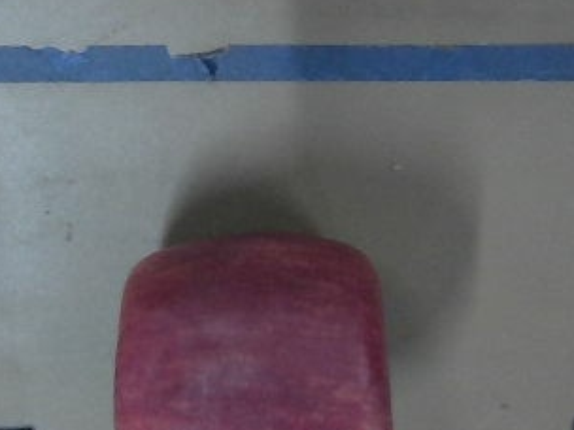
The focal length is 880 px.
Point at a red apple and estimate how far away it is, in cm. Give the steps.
Position in the image: (253, 385)
Edge pixels: (116, 393), (388, 393)
Size in pixels = 388 − 116 = 272 px
Real size ≈ 6.1 cm
Depth = focal length × real size ÷ size in pixels = 880 × 6.1 ÷ 272 = 19.7 cm
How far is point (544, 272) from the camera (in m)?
0.245
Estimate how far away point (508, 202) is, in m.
0.237
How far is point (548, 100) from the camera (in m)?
0.226
